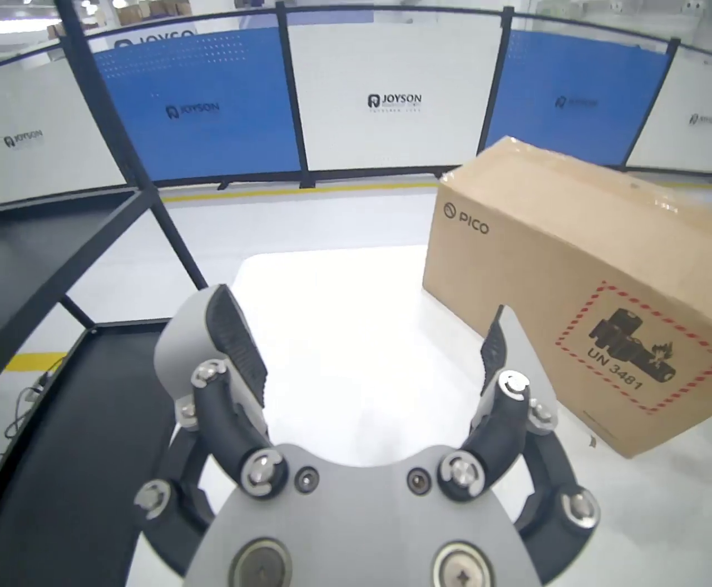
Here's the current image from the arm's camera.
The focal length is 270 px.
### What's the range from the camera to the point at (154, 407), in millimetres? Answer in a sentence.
Looking through the camera, the point at (154, 407) is about 535 mm away.

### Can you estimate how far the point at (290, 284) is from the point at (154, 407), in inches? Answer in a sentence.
The real-world distance between the point at (154, 407) and the point at (290, 284) is approximately 16.8 in.

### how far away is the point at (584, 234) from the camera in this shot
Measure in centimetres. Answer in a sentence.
In this image, the depth of the point at (584, 234) is roughly 21.6 cm.

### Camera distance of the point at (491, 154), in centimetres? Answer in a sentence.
Looking through the camera, the point at (491, 154) is about 30.2 cm away.

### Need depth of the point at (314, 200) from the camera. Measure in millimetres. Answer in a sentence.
The depth of the point at (314, 200) is 2032 mm.

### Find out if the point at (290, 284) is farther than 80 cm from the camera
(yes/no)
no

